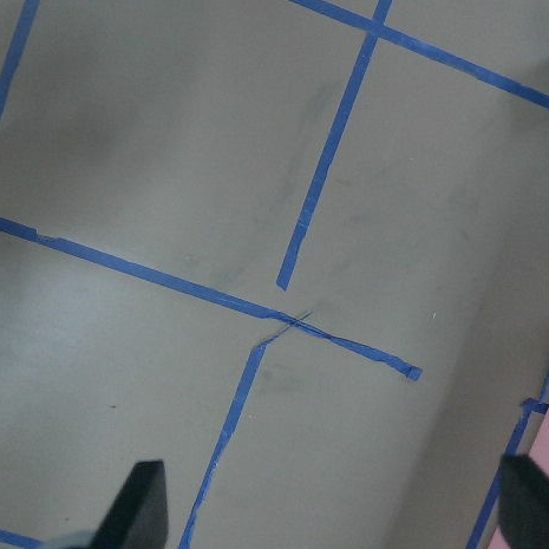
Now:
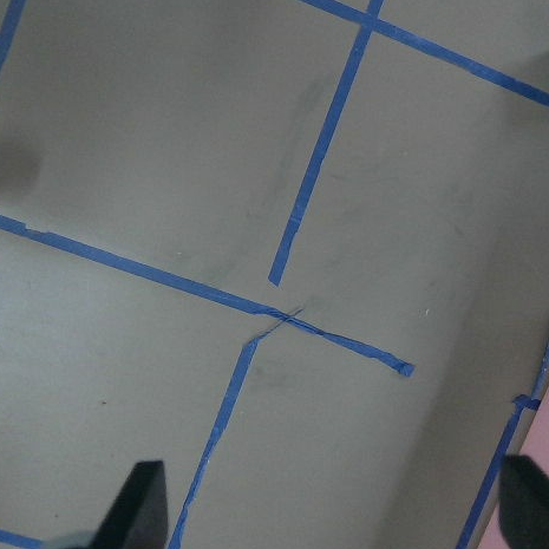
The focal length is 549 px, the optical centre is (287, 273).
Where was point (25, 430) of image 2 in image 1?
[35, 434]
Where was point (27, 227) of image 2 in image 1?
[38, 233]
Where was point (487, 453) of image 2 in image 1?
[495, 458]
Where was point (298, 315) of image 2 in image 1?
[305, 320]
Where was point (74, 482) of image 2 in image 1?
[84, 485]
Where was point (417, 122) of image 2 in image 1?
[423, 127]
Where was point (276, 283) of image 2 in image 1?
[284, 288]
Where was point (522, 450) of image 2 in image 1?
[527, 452]
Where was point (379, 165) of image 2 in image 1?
[386, 170]
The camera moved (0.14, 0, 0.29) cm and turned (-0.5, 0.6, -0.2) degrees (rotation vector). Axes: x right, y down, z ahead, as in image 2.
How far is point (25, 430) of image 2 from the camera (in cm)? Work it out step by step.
Match in image 1: (35, 434)
Lens distortion: small
Without the rotation = (35, 434) rotated by (0.5, -0.6, 0.2) degrees = (28, 429)
Parallax in x = 28 - 25 = 3 px, too small to triangulate
Depth by eye ≈ 42.0 cm
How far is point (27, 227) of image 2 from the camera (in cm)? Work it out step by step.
Match in image 1: (38, 233)
Lens distortion: small
Without the rotation = (38, 233) rotated by (0.5, -0.6, 0.2) degrees = (31, 227)
Parallax in x = 31 - 27 = 4 px, too small to triangulate
Depth by eye ≈ 40.6 cm
